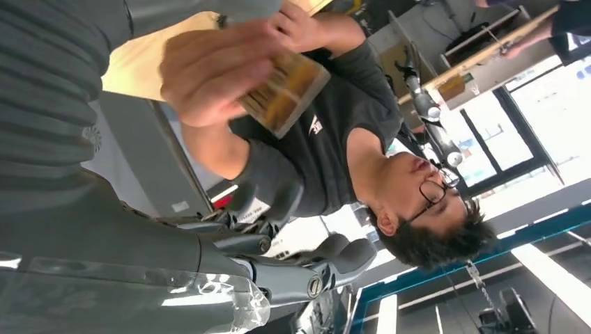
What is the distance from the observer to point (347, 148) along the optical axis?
772 millimetres

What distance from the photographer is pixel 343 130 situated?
30.62 inches

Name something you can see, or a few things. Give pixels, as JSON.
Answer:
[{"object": "card", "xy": [286, 90]}]
